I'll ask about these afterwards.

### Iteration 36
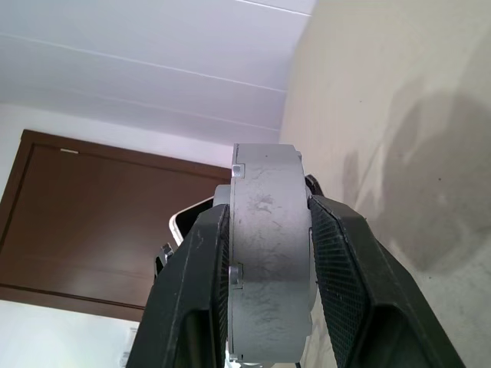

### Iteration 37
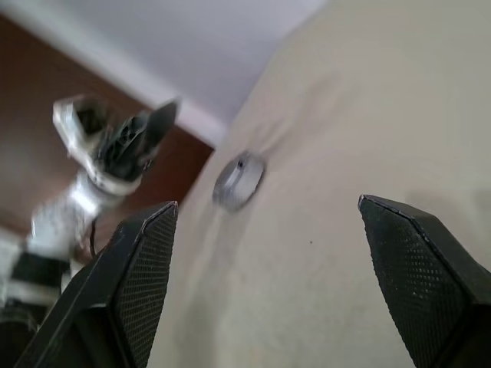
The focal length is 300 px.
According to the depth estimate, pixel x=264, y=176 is 43.7 cm from the camera.
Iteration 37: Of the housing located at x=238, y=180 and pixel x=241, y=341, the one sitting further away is the housing located at x=238, y=180.
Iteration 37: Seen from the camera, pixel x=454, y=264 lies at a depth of 6.3 cm.
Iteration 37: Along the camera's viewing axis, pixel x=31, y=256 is 38.8 cm out.
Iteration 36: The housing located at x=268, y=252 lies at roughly 9.3 cm from the camera.
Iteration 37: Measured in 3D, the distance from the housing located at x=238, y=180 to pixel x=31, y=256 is 29.1 cm.
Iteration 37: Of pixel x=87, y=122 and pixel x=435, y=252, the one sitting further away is pixel x=87, y=122.
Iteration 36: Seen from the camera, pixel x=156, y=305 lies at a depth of 6.1 cm.
